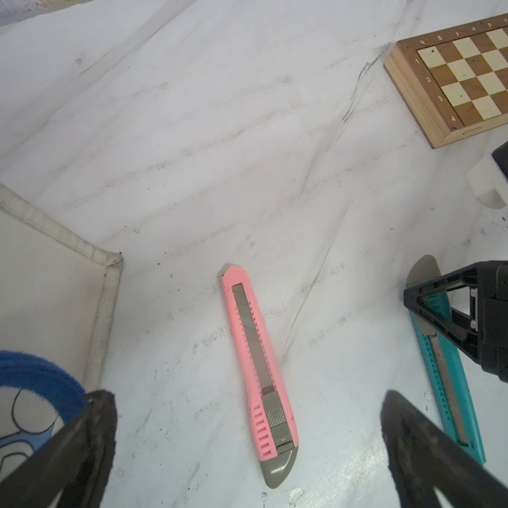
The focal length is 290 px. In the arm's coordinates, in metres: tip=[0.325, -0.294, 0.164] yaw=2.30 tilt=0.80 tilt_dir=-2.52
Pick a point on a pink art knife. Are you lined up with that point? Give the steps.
Pink art knife: pixel (269, 411)
Spot straight below the gripper: (231, 374)
Error right in the image ≈ 0.030 m
Error up in the image ≈ -0.025 m
Image right, in the arm's axes = (cos(yaw), sin(yaw)) = (cos(2.30), sin(2.30)) = (-0.666, 0.746)
Image up, in the arm's axes = (-sin(yaw), cos(yaw)) = (-0.746, -0.666)
Move = error right × image right + error up × image up = 0.030 × (-0.666, 0.746) + (-0.025) × (-0.746, -0.666) = (-0.001, 0.039) m
New position = tip + move = (0.325, -0.294) + (-0.001, 0.039) = (0.324, -0.255) m
Length of the move = √((-0.001)² + 0.039²) = 0.039 m
Lined up (within 0.02 m)? 0.039 ≥ 0.02, so no
